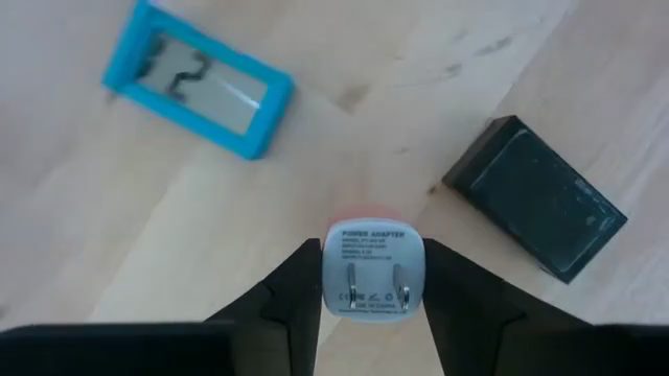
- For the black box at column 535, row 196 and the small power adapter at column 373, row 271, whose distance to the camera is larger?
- That's the black box.
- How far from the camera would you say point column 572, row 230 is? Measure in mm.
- Somewhere near 123 millimetres.
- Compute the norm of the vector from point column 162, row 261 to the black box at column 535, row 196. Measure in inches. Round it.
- roughly 6 inches
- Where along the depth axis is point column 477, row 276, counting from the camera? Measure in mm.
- Point column 477, row 276 sits about 77 millimetres away.
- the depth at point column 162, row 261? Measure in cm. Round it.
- It's 14 centimetres away.
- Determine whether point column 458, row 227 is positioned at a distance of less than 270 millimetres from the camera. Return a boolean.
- true
